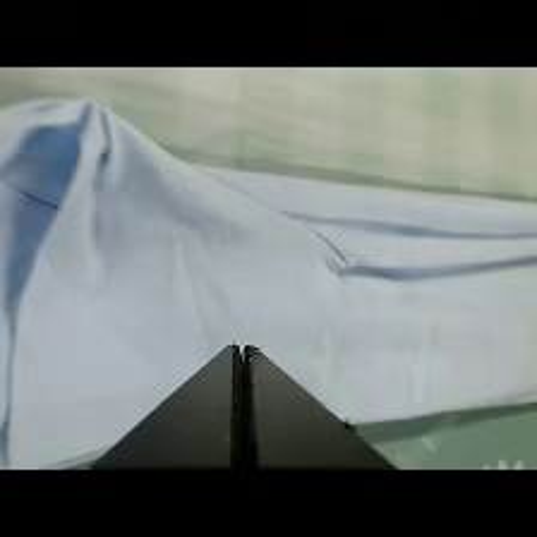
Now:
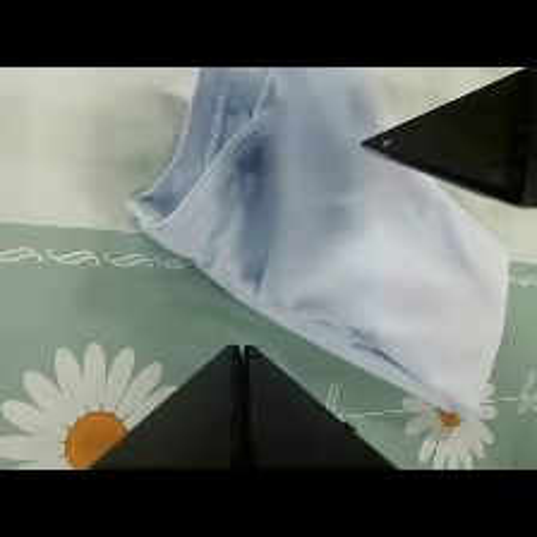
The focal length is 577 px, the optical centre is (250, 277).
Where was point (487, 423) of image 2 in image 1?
out of view
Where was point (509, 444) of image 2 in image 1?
out of view
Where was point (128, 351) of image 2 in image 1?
out of view
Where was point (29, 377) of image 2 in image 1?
out of view
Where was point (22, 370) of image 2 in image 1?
out of view
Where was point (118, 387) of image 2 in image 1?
out of view
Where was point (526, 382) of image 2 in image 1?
out of view
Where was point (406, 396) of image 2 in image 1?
out of view
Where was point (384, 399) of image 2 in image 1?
out of view
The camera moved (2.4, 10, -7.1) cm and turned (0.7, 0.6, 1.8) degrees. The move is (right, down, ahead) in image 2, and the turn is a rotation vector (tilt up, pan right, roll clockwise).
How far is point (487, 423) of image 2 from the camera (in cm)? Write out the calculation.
In image 1: out of view, so can't triangulate
Depth: about 52.6 cm
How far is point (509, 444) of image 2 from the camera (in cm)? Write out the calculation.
In image 1: out of view, so can't triangulate
Depth: about 53.9 cm
